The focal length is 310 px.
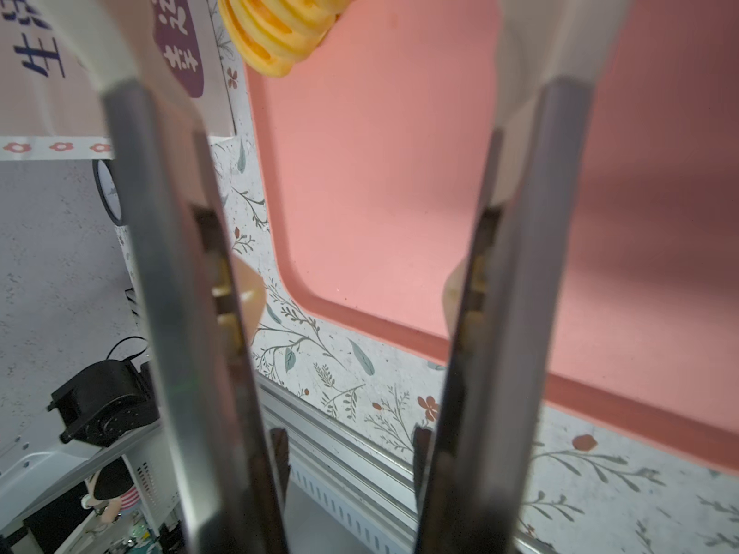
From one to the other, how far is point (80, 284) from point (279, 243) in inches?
23.71

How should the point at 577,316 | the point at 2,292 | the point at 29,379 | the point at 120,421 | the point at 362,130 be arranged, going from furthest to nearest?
the point at 29,379 → the point at 2,292 → the point at 120,421 → the point at 362,130 → the point at 577,316

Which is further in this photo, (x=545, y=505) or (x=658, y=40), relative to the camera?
(x=545, y=505)

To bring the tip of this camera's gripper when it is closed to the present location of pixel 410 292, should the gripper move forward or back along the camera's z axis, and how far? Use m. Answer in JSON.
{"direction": "forward", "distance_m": 0.087}

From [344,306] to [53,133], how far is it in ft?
0.61

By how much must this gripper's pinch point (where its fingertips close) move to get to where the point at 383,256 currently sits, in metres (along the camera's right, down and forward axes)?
(0.014, -0.060, 0.090)

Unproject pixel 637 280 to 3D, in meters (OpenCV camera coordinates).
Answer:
(0.097, 0.001, 0.119)

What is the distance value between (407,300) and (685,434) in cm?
12.0

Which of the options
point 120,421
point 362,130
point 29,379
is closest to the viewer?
point 362,130

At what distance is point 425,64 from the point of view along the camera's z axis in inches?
5.45

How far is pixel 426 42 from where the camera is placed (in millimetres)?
135

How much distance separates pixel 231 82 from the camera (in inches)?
8.85

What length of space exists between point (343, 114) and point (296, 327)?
0.17 meters

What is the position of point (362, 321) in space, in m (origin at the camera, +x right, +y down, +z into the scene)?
(-0.005, 0.027, 0.206)

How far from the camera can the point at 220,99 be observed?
22.5 centimetres

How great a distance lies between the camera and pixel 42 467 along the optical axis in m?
0.32

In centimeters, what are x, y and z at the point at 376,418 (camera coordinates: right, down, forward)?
(0.5, 10.2, 24.2)

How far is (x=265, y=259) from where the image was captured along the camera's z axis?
10.62 inches

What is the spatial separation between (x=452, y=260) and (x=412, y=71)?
0.09 metres

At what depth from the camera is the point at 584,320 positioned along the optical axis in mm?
134

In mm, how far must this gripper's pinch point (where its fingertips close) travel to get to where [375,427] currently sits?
164

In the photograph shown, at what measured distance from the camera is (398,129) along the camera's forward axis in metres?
0.16

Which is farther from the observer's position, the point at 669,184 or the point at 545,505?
the point at 545,505

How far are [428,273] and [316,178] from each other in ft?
0.30

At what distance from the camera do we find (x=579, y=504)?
0.16 m

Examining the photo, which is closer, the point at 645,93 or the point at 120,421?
the point at 645,93

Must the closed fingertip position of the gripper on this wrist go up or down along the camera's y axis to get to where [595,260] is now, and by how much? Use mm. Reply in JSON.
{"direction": "up", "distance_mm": 54}
